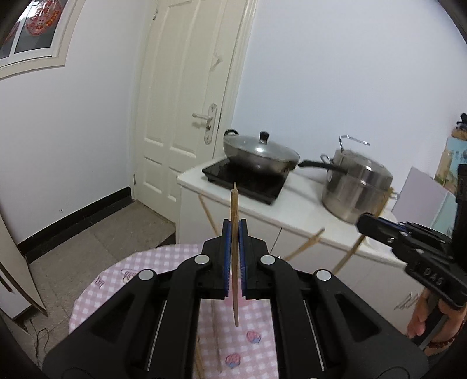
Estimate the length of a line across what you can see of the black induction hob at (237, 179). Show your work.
Real size ≈ 28.6 cm
Edges: (201, 171), (281, 189)
Apparent size = √((281 - 201)² + (189 - 171)²) = 82 px
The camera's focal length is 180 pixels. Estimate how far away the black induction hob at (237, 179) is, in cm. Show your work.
Depth = focal length × real size / apparent size = 180 × 28.6 / 82 = 62.8 cm
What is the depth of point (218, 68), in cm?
92.1
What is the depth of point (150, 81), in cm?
114.6
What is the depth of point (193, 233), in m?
0.686
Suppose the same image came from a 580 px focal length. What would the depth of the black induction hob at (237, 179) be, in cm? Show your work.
Depth = focal length × real size / apparent size = 580 × 28.6 / 82 = 202.3 cm
